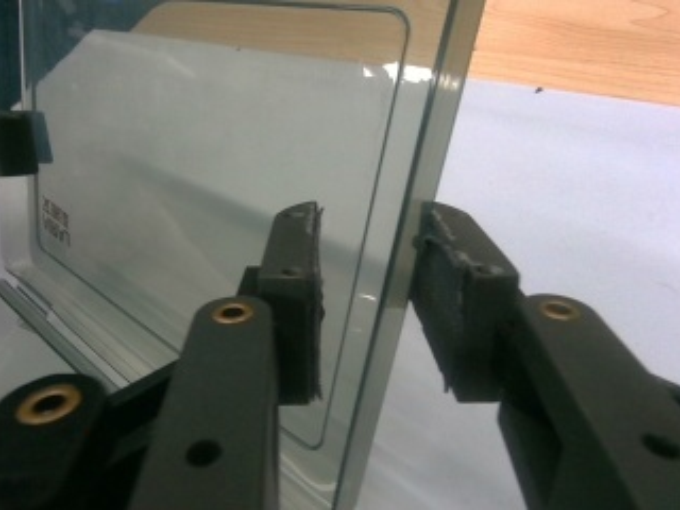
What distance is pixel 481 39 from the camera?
0.880 ft

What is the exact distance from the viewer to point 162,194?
0.637 ft

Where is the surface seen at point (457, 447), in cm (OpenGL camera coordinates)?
(3.7, -6.1, -14.6)

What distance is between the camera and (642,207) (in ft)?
0.538

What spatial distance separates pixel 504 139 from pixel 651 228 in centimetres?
6.8

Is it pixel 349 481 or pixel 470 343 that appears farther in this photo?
pixel 349 481

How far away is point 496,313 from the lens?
0.079m

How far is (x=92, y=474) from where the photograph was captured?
0.052 m

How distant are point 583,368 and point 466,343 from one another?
0.022m

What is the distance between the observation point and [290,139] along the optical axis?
0.166 metres

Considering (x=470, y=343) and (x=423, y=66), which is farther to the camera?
(x=423, y=66)

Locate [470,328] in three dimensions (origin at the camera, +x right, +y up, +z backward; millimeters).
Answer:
(22, -13, -79)

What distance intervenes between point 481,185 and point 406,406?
94 millimetres

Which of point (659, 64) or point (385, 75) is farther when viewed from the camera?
point (659, 64)

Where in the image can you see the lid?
(205, 160)

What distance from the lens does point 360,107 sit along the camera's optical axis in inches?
5.97

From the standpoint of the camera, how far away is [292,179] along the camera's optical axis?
16.1 cm

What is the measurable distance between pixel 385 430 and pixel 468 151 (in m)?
0.122
